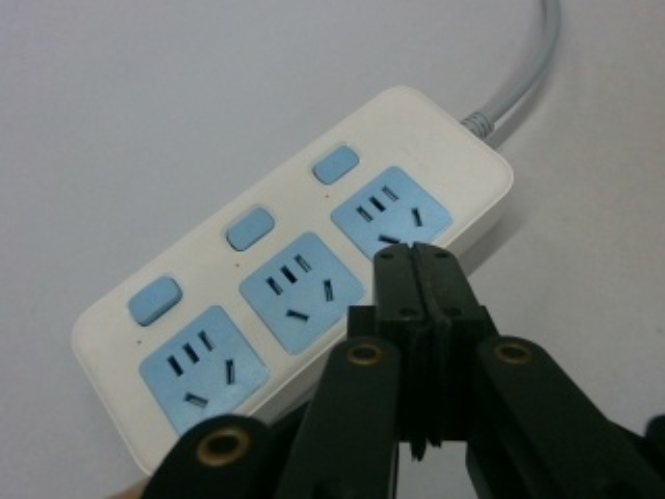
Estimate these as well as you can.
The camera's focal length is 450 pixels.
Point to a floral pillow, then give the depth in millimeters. no floral pillow visible
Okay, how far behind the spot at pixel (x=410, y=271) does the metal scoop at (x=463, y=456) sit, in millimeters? no metal scoop in this image
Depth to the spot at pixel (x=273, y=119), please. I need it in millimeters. 237 mm
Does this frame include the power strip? yes
